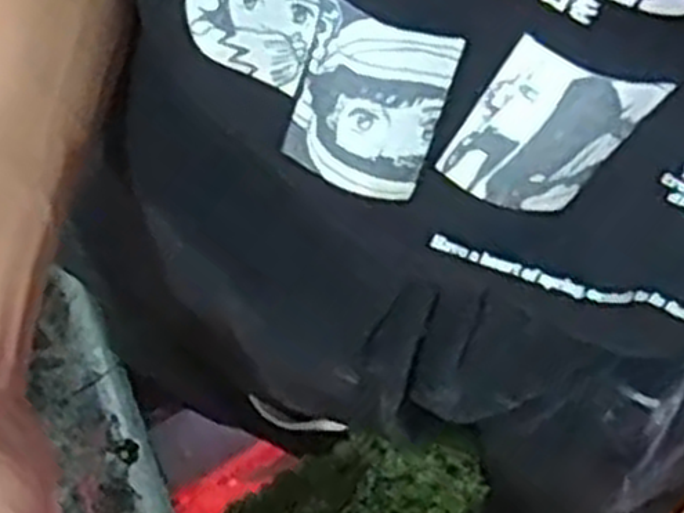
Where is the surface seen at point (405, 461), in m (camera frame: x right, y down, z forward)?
(0.026, 0.102, 0.553)

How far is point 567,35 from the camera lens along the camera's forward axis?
0.995ft

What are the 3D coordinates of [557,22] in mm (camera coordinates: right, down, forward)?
(58, -66, 302)

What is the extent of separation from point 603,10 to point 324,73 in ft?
0.305

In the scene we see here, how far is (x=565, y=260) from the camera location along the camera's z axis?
37.2cm

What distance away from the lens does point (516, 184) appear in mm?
351

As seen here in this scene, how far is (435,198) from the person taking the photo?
0.365 meters

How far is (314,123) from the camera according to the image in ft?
1.182

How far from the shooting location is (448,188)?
36.2cm

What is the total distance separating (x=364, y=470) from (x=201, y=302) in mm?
129

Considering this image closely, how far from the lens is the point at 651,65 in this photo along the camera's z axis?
0.311 metres

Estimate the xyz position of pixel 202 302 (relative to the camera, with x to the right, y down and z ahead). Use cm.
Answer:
(-6.7, 2.2, 48.3)

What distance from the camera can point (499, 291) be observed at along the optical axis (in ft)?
1.252

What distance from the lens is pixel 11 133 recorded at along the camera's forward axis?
0.376 m

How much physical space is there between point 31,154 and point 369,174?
0.430 ft

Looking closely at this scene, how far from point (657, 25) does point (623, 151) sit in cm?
5.7
